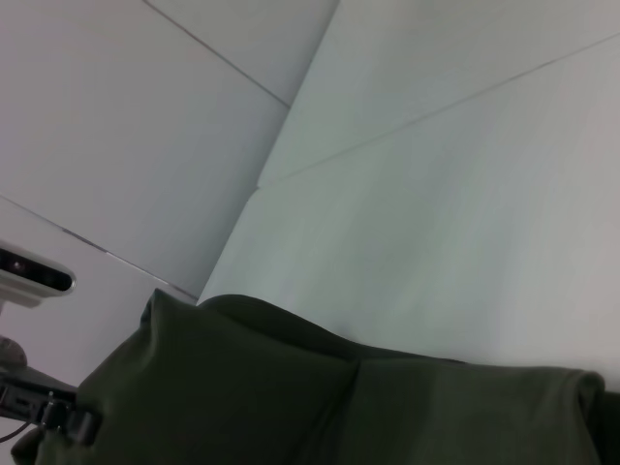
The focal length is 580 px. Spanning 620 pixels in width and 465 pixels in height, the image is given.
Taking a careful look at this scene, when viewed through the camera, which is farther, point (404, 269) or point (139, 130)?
point (139, 130)

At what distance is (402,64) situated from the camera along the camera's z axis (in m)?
0.802

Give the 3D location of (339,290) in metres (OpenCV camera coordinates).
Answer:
(0.026, 0.059, 0.622)

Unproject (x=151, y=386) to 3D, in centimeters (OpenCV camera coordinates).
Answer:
(-11.1, 10.3, 40.1)

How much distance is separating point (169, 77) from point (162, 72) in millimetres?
14

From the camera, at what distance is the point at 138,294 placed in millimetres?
1009

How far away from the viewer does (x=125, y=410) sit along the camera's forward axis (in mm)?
402

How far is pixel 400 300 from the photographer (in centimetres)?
52.3

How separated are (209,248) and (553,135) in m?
0.724

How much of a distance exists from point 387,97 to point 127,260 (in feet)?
1.710

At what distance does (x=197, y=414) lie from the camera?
0.411m

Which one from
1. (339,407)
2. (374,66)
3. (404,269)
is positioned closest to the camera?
(339,407)

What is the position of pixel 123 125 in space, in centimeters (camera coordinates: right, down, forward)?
(-32.6, -18.7, 100.6)

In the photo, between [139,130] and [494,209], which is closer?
[494,209]

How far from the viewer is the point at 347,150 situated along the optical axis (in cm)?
80.2

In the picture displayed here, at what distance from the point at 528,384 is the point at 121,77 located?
2.876 feet

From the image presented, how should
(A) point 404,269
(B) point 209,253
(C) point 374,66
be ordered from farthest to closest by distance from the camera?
1. (B) point 209,253
2. (C) point 374,66
3. (A) point 404,269

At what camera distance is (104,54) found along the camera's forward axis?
0.988 metres

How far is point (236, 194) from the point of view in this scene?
1106mm

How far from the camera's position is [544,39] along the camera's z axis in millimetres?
555

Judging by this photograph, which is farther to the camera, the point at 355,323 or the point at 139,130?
the point at 139,130

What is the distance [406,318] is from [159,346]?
0.688 feet

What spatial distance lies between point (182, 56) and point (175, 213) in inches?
11.08
